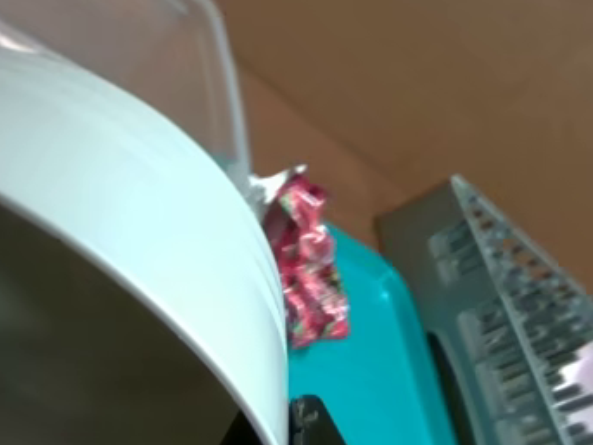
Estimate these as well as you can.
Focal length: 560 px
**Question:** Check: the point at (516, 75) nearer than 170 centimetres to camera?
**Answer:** Yes.

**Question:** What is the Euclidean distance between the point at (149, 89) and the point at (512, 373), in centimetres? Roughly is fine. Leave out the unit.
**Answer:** 38

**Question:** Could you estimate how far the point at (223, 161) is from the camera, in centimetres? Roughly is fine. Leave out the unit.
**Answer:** 30

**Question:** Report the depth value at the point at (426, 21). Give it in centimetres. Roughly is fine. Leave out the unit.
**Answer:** 62

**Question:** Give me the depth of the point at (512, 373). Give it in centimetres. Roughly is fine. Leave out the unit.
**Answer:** 49

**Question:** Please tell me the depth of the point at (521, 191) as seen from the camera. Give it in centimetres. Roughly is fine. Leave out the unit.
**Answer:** 86

